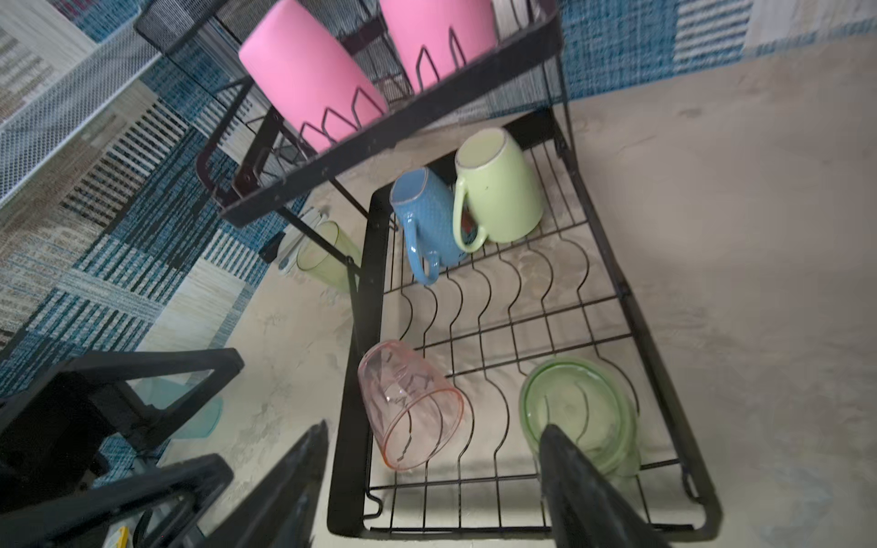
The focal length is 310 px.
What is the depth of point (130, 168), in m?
0.567
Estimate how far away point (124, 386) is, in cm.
18.4
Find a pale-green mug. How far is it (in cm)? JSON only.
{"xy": [498, 185], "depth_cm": 31.9}
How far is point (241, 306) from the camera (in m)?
0.741
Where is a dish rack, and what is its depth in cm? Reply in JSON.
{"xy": [537, 299], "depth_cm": 33.9}
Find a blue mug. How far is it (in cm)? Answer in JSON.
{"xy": [421, 198], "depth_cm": 33.8}
